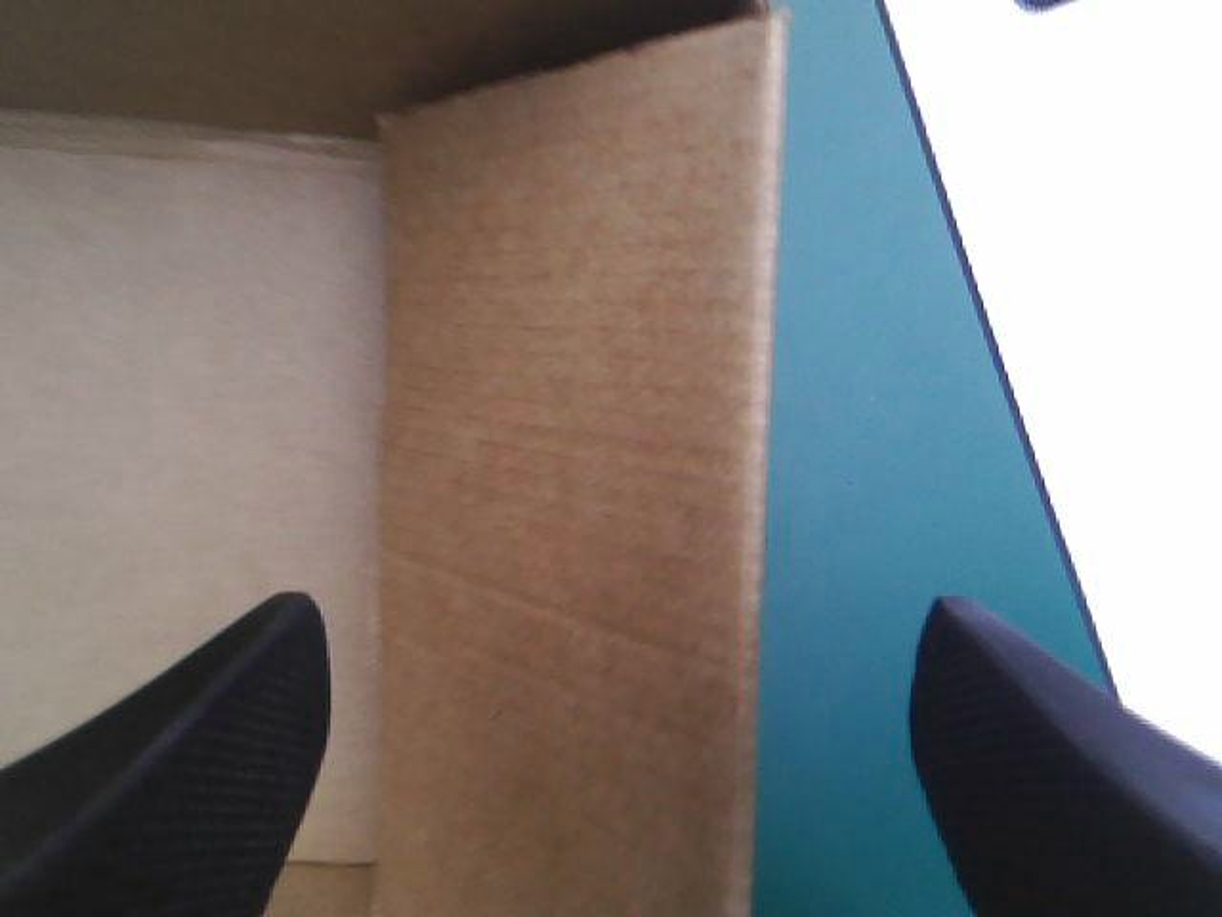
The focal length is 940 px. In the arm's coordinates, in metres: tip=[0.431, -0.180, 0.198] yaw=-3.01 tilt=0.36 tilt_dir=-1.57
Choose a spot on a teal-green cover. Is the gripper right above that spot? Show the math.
Teal-green cover: pixel (905, 497)
Going straight down, the gripper lands at: (606, 608)
Offset right in the picture ≈ 0.079 m
Offset up in the picture ≈ 0.013 m
Picture right, in the arm's axes = (cos(yaw), sin(yaw)) = (cos(-3.01), sin(-3.01)) = (-0.991, -0.131)
Picture up, in the arm's axes = (-sin(yaw), cos(yaw)) = (0.131, -0.991)
Move = offset right × picture right + offset up × picture up = 0.079 × (-0.991, -0.131) + 0.013 × (0.131, -0.991) = (-0.077, -0.023) m
Target = tip + move = (0.431, -0.180) + (-0.077, -0.023) = (0.354, -0.203) m
Distance to move = √((-0.077)² + (-0.023)²) = 0.080 m
Lined up (within 0.02 m)? 0.080 ≥ 0.02, so no
